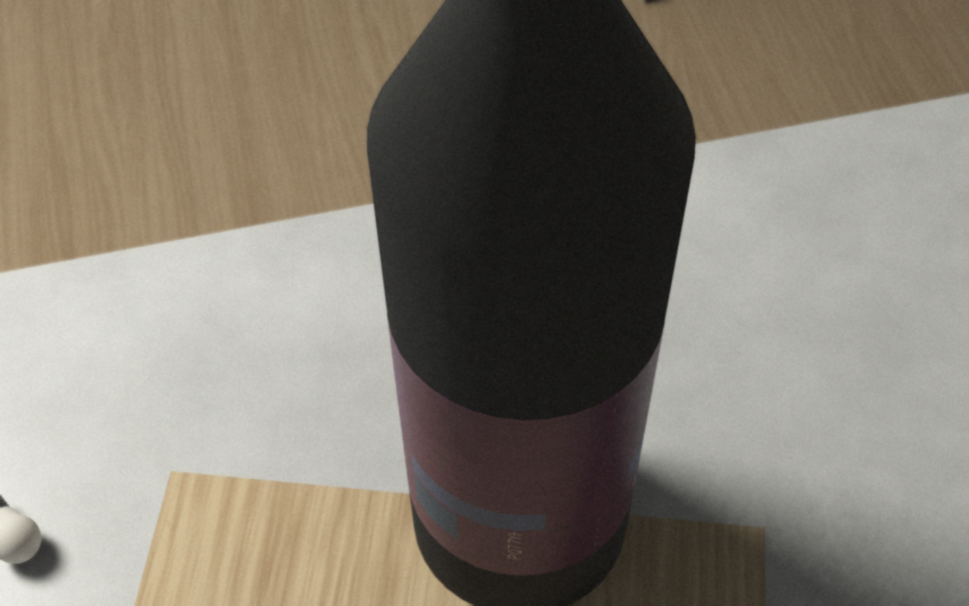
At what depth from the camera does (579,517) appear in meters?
0.456

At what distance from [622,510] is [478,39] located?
23.3 centimetres

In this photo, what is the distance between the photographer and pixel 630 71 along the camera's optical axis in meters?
0.318

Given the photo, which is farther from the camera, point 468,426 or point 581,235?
point 468,426

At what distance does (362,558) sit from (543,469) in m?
0.143

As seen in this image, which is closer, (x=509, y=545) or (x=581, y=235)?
(x=581, y=235)

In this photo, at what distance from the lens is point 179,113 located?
1719 millimetres

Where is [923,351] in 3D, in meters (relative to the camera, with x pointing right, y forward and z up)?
(0.195, 0.588, -0.021)

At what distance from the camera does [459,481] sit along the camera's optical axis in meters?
0.437

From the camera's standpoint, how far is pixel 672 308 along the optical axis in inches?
23.70

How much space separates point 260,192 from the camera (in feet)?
5.384

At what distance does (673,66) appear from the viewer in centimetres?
175.8

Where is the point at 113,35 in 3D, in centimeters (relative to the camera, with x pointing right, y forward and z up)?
(-50.7, 180.1, 36.4)

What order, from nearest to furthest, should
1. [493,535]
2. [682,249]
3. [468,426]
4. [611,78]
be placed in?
[611,78]
[468,426]
[493,535]
[682,249]

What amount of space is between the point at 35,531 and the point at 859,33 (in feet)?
4.950

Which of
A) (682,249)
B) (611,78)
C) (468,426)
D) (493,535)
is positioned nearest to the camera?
(611,78)

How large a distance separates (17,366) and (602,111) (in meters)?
0.369

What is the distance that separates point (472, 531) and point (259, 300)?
19.2 centimetres

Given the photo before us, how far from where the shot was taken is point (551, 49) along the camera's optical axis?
11.93 inches

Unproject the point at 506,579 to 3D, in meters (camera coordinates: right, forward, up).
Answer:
(0.008, 0.491, -0.103)

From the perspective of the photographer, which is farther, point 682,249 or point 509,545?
point 682,249

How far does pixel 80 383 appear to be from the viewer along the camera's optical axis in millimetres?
582
